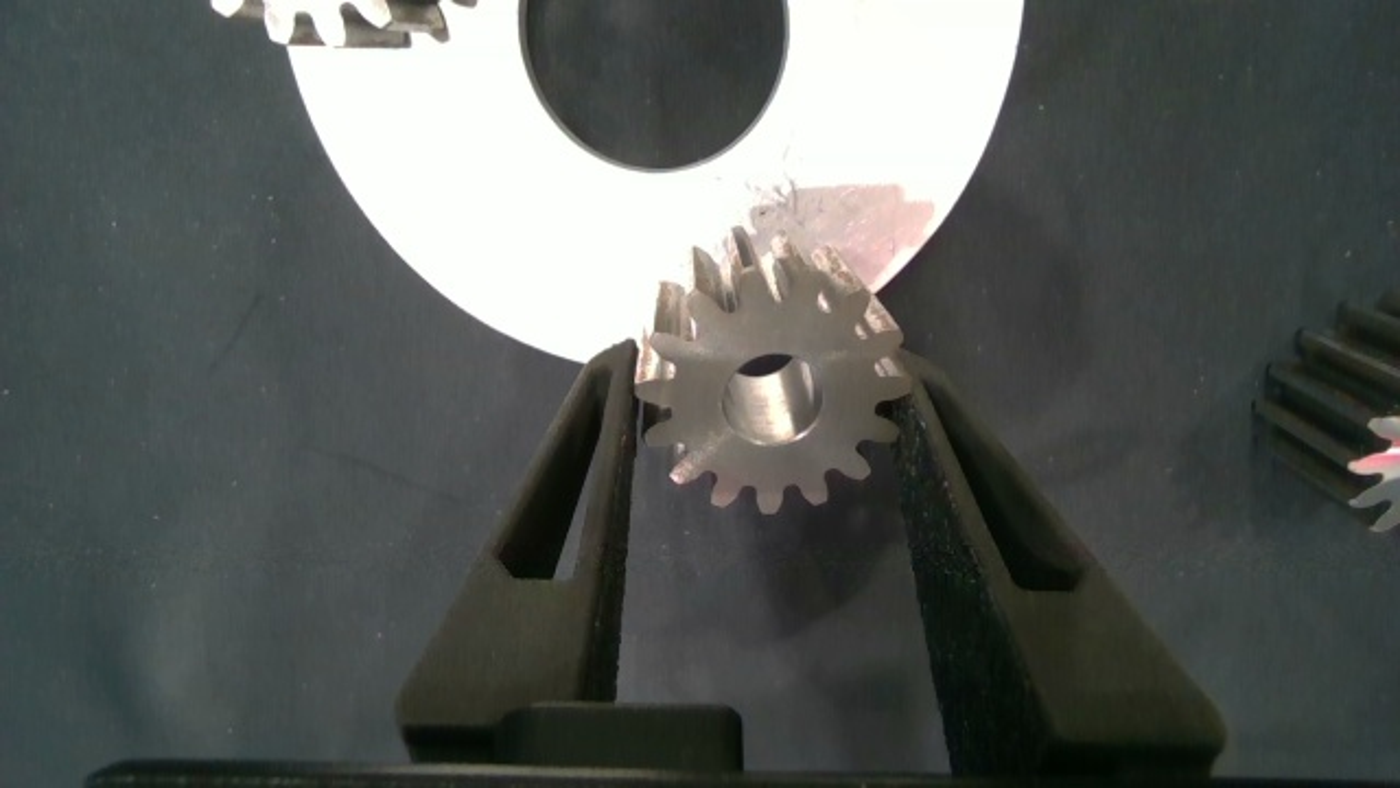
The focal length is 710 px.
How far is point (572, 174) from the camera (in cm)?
14.4
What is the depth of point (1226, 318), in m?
0.168
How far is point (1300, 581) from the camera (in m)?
0.203
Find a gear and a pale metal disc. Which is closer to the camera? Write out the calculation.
Gear: at (803, 357), depth ≈ 10.6 cm
Pale metal disc: at (541, 230), depth ≈ 14.8 cm
Comparison: 10.6 < 14.8
Answer: gear
